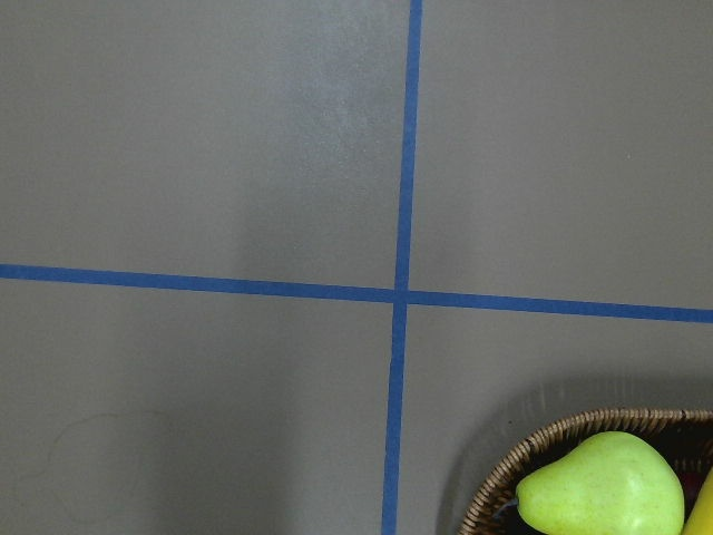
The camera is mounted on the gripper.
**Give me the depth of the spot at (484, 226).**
38.7 centimetres

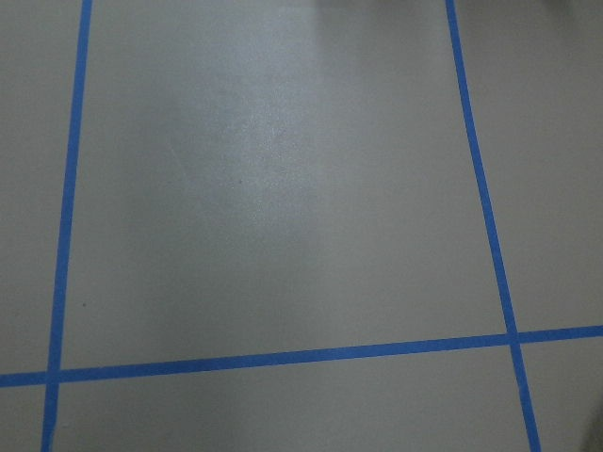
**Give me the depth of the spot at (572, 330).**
40.8 centimetres

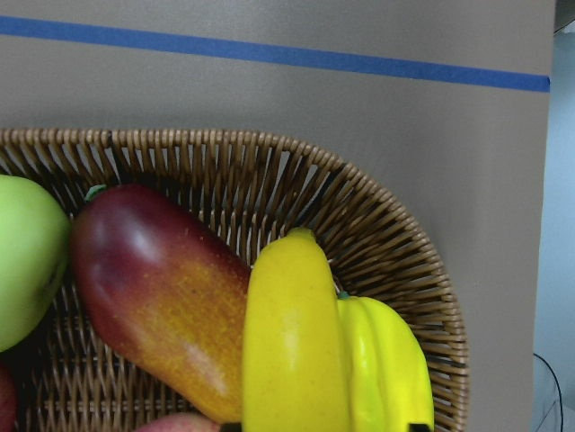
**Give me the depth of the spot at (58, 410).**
21.5 centimetres

